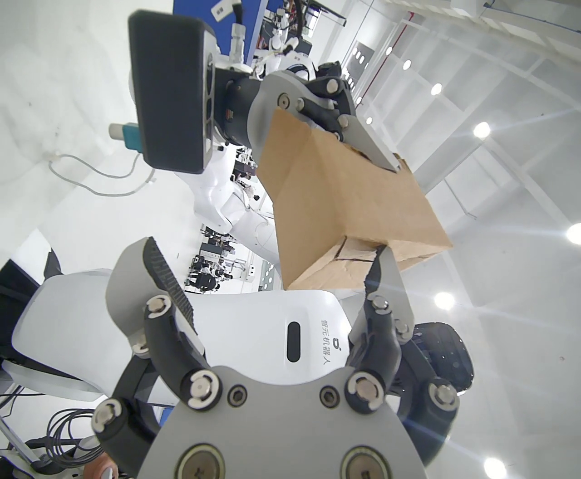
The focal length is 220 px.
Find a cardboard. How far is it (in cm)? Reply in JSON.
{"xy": [337, 205], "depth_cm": 11.0}
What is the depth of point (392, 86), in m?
6.24
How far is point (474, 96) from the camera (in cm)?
399.5
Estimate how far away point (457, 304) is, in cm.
366.3
